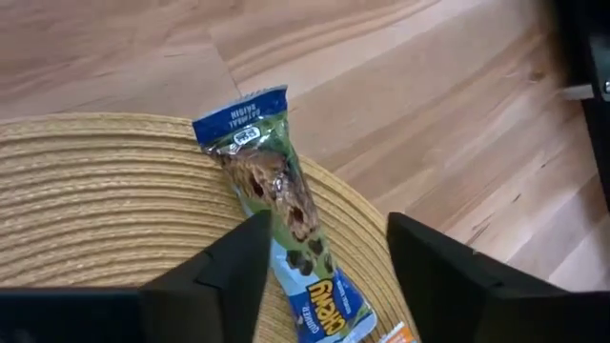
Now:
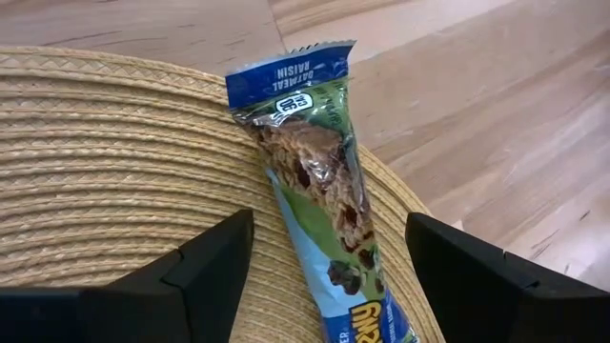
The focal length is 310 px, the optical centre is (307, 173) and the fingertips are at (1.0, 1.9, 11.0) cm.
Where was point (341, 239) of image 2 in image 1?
[292, 233]
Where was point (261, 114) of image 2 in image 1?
[222, 146]
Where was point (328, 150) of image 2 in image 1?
[274, 167]
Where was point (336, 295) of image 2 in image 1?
[295, 277]
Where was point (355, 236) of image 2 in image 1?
[304, 230]
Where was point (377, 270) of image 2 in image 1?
[325, 254]
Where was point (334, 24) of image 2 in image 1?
[276, 68]
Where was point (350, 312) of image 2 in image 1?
[307, 290]
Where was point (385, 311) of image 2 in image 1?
[336, 286]
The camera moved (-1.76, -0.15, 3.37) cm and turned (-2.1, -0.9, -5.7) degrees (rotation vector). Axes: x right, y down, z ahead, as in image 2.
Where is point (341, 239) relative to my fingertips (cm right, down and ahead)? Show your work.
Match in image 1: (292, 233)
Lens distortion: small
With the camera's turn undone = (292, 233) rotated by (2.1, 0.9, 5.7) degrees = (292, 220)
Disparity in x = 292 - 341 = -49 px
Pixels from centre = 292 - 307 = -15 px
Depth = (focal length * move right - pixels from centre * move ahead) / disparity = (310 * (-1.76) - (-15) * 3.37) / (-49) = (-545.6 - (-50.55)) / (-49) = -495.05 / (-49) = 10.1 cm
Right of the camera = (x - centre x) * depth / focal length = (341 - 307) * 10.1 / 310 = 1.1 cm
Down from the camera = (y - centre y) * depth / focal length = (239 - 173) * 10.1 / 310 = 2.2 cm
From the fingertips = (right, down, depth) - fingertips = (1.1, 2.2, 10.1) - (1.0, 1.9, 11.0) = (0.1, 0.3, -0.9) cm
If I closed now, would that point be between the fingertips? yes
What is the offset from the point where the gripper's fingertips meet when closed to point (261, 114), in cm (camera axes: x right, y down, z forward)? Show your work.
Match in image 1: (222, 146)
Lens distortion: small
With the camera's turn undone = (222, 146) rotated by (2.1, 0.9, 5.7) degrees = (231, 127)
Disparity in x = 231 - 261 = -30 px
Pixels from centre = 231 - 307 = -76 px
Depth = (focal length * move right - pixels from centre * move ahead) / disparity = (310 * (-1.76) - (-76) * 3.37) / (-30) = (-545.6 - (-256.12)) / (-30) = -289.48 / (-30) = 9.6 cm
Right of the camera = (x - centre x) * depth / focal length = (261 - 307) * 9.6 / 310 = -1.4 cm
Down from the camera = (y - centre y) * depth / focal length = (114 - 173) * 9.6 / 310 = -1.8 cm
From the fingertips = (right, down, depth) - fingertips = (-1.4, -1.8, 9.6) - (1.0, 1.9, 11.0) = (-2.4, -3.7, -1.4) cm
If I closed now, would that point be between the fingertips? no
